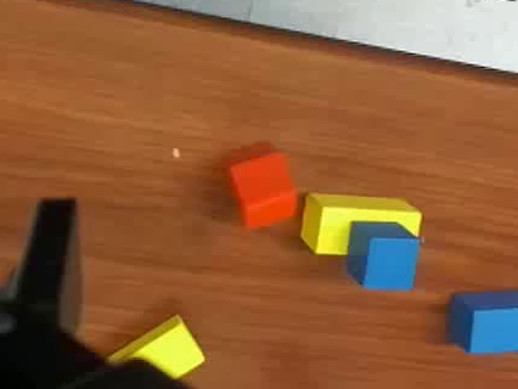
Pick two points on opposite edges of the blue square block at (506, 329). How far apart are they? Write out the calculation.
True size ≈ 3.8 cm
Edge pixels: (505, 291), (508, 351)
Apparent size = √((508 − 505)² + (351 − 291)²) = 60 px
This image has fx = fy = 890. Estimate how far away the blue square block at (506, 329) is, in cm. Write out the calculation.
Depth = focal length × true size / apparent size = 890 × 3.8 / 60 = 56.4 cm
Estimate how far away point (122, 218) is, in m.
0.526
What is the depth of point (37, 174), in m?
0.513
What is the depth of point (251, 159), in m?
0.504
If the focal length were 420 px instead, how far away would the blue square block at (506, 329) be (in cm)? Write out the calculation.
Depth = focal length × true size / apparent size = 420 × 3.8 / 60 = 26.6 cm
